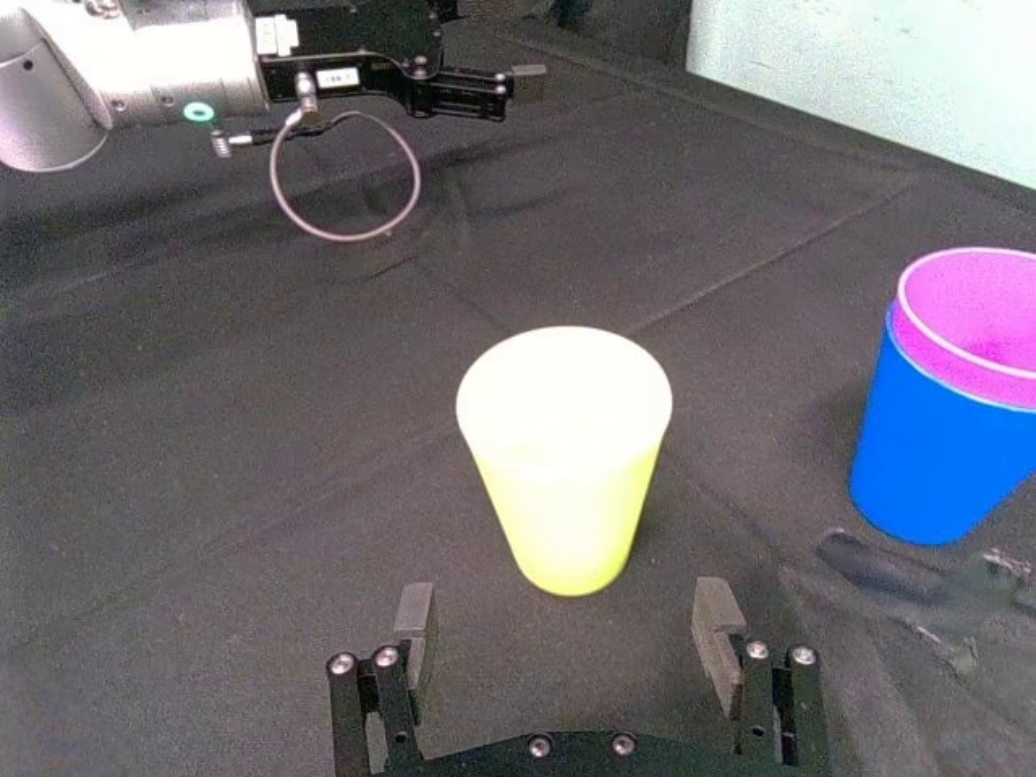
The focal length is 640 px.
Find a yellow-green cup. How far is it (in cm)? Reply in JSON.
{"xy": [562, 405], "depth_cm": 21.9}
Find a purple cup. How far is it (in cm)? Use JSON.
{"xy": [965, 300], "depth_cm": 21.8}
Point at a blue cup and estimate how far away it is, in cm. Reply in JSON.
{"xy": [944, 454], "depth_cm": 19.9}
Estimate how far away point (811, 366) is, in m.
0.310
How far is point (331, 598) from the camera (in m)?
0.240
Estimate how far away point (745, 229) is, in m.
0.403
